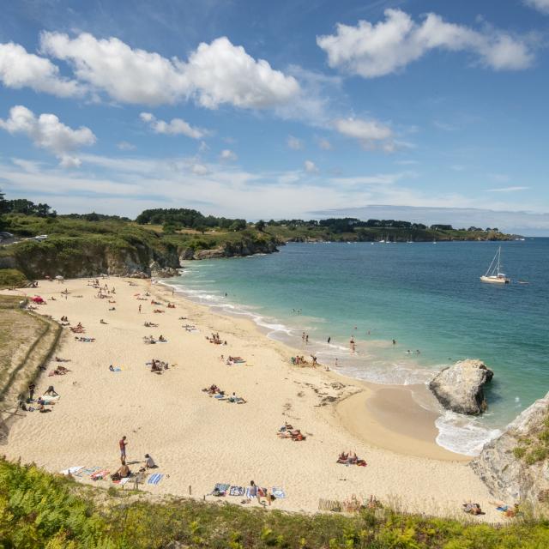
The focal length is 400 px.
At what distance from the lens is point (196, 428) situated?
2244 centimetres

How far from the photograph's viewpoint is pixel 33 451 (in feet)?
60.0

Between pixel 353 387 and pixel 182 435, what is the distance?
13456 millimetres

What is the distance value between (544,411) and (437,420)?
25.8ft

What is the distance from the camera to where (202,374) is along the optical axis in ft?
101

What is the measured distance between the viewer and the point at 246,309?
184 ft

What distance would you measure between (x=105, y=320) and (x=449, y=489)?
124 ft

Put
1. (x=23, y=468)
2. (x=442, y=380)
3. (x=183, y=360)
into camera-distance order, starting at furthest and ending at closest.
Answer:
(x=183, y=360) → (x=442, y=380) → (x=23, y=468)

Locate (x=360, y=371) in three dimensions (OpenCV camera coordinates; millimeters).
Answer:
(7109, 7958, 33188)

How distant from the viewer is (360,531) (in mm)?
11320

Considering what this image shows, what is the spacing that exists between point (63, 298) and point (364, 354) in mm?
39760

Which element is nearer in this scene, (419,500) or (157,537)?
(157,537)

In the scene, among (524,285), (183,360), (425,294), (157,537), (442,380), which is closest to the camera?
(157,537)

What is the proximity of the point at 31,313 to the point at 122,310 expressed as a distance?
12.3 m

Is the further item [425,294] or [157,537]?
[425,294]

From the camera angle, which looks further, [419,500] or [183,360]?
[183,360]

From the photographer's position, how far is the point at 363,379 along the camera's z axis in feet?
103

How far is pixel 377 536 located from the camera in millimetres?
10984

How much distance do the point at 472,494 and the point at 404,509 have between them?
4978 mm

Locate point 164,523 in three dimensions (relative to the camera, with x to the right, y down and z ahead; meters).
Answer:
(-3.01, 6.81, 10.99)

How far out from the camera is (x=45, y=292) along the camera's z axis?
2175 inches

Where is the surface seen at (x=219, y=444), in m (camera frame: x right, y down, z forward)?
(-2.85, 8.77, 20.72)

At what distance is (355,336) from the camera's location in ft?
138
